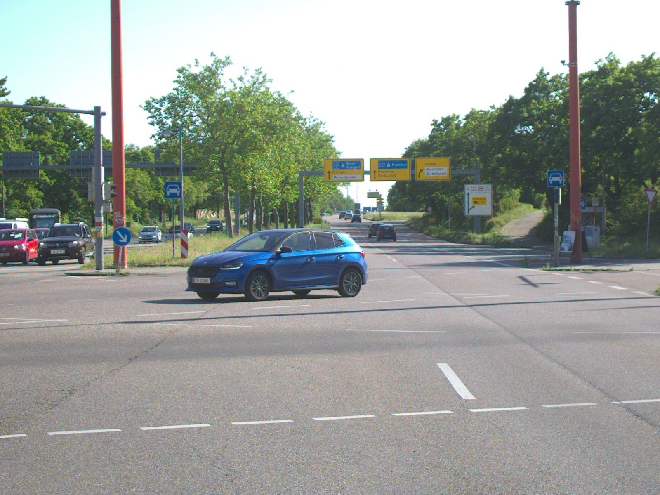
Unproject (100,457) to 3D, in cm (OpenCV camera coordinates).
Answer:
(-159, 144, 975)

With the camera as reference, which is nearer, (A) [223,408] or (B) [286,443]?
(B) [286,443]

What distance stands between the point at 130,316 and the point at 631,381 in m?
11.0

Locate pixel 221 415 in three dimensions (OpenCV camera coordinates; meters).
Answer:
(-0.89, 1.38, 11.67)

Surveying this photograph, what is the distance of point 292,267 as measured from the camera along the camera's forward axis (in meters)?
28.4

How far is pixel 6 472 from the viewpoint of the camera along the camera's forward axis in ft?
29.6

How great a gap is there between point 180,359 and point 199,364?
0.52 metres

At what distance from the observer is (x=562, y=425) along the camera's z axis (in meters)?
11.2

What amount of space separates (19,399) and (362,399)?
307 cm

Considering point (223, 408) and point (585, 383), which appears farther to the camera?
point (585, 383)

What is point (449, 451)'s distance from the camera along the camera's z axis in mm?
9798

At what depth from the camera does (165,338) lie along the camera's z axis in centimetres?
1894

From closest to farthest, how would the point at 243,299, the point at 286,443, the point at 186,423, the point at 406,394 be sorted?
1. the point at 286,443
2. the point at 186,423
3. the point at 406,394
4. the point at 243,299

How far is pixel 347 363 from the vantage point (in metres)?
15.7

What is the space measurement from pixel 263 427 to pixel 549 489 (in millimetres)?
3010

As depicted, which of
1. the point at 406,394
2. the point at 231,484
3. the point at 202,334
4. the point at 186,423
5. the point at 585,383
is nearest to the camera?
the point at 231,484

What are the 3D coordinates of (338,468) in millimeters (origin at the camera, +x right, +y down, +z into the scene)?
(54, 1437, 9254)

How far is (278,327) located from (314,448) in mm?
10689

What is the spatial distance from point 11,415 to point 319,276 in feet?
57.0

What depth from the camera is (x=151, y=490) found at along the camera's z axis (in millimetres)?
8345

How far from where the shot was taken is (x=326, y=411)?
1188 cm

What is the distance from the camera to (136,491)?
27.8ft

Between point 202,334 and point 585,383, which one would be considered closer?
point 585,383
